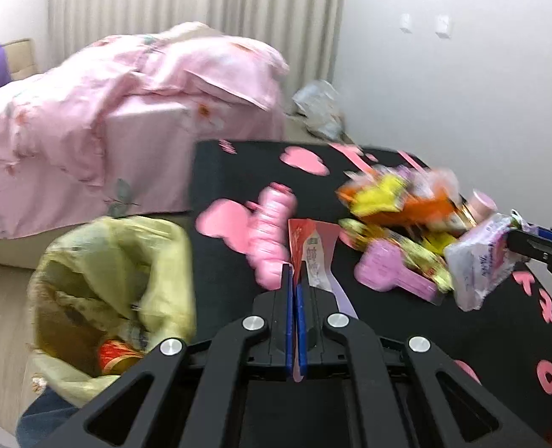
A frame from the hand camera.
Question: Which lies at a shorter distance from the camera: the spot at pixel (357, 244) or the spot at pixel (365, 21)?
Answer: spot at pixel (357, 244)

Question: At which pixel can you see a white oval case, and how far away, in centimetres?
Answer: not visible

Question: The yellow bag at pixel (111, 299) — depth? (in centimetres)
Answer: 28.5

